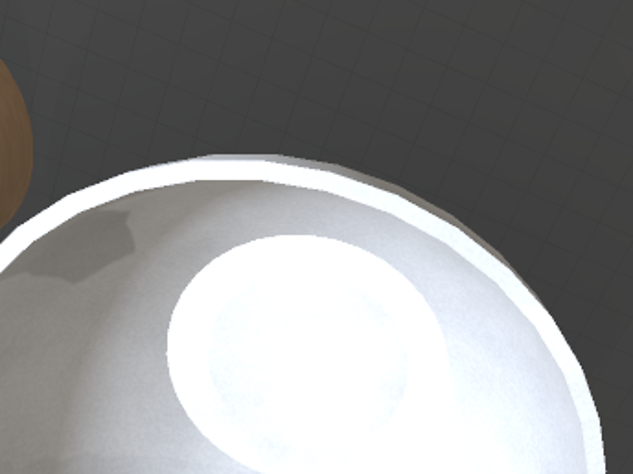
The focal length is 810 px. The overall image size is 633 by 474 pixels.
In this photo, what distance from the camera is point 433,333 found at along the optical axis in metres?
0.174

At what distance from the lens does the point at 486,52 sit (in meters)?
0.156

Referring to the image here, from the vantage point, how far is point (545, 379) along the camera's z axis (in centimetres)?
14.5

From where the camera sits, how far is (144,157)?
176 millimetres

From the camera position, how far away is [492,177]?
0.540 ft

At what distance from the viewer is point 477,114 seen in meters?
0.161

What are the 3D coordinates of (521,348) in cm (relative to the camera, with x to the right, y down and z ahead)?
(3.9, 2.1, 15.0)

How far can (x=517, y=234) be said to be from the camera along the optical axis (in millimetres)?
168

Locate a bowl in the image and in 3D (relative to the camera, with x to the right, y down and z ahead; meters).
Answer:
(267,438), at (-0.011, 0.048, 0.191)

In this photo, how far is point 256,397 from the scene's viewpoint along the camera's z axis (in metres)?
0.188
